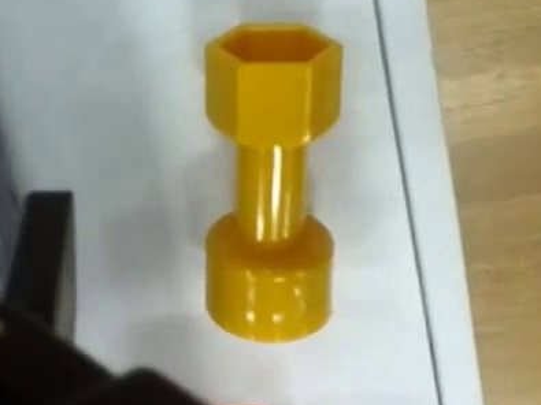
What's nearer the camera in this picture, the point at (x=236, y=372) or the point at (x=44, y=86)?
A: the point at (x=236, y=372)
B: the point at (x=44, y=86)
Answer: B
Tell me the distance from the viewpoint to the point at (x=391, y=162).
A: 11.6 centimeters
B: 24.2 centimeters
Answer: B
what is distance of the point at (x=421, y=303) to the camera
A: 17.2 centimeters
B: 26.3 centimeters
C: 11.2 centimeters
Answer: B
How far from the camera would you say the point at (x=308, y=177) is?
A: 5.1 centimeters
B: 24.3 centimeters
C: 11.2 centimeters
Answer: B
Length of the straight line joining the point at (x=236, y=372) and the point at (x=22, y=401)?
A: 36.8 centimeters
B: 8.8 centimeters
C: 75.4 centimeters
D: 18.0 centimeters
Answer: D
